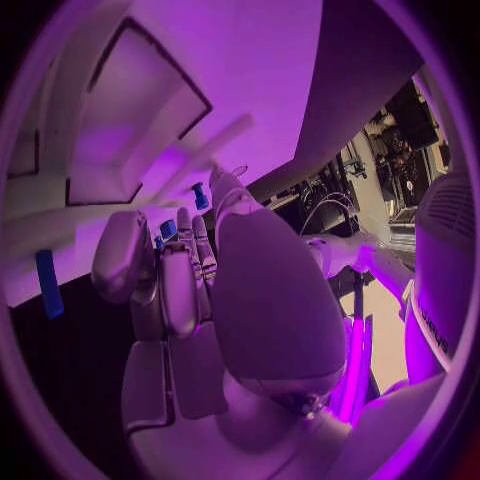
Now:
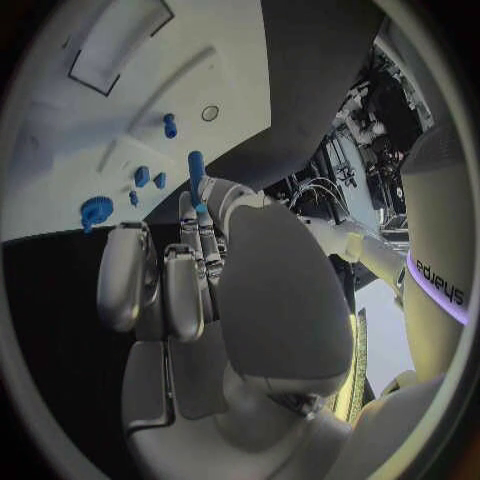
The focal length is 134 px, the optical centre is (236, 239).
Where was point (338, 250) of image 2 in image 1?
[350, 262]
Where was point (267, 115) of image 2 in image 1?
[292, 153]
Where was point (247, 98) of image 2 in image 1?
[276, 147]
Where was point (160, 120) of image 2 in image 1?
[189, 187]
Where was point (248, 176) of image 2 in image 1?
[265, 188]
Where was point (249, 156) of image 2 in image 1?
[268, 181]
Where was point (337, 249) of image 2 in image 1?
[349, 261]
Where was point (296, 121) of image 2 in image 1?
[317, 149]
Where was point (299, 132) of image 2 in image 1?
[318, 155]
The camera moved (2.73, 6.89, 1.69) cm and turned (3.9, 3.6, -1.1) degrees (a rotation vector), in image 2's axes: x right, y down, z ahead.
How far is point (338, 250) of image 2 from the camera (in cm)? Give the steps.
In image 1: (350, 262)
Lens distortion: too large to triangulate
Depth by eye ~ 38.1 cm
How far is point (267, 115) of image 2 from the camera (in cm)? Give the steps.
In image 1: (292, 153)
Lens distortion: too large to triangulate
Depth by eye ~ 18.3 cm
